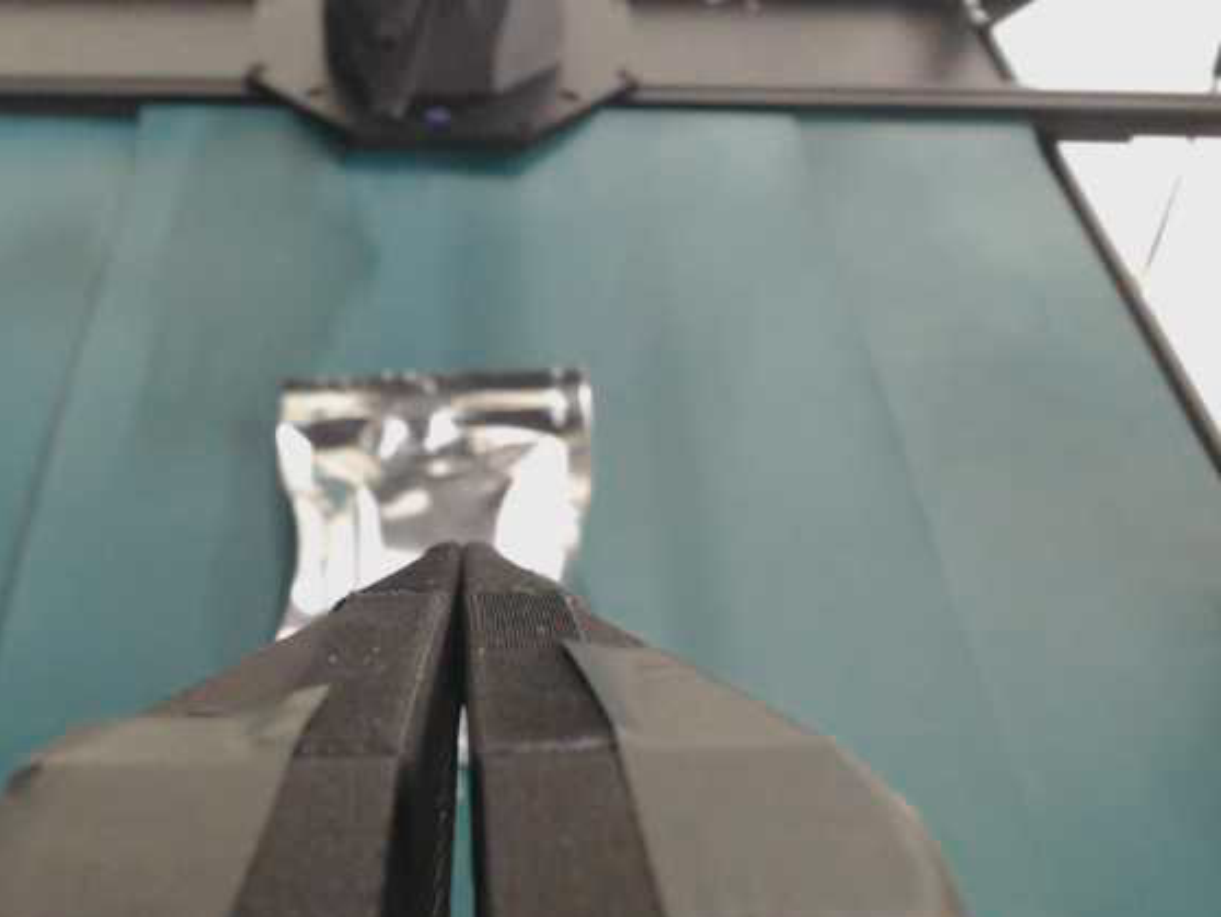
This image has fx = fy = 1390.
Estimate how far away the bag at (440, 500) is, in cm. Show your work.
Actual size ~ 12.0 cm
Endpoints: (289, 507), (589, 495)
Size in pixels = sqrt((589 - 289)**2 + (507 - 495)**2) = 300 px
Distance = focal length * actual size / size in pixels = 1390 * 12.0 / 300 = 55.6 cm
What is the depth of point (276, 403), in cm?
60.3
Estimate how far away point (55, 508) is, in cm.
55.2
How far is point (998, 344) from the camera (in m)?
0.65
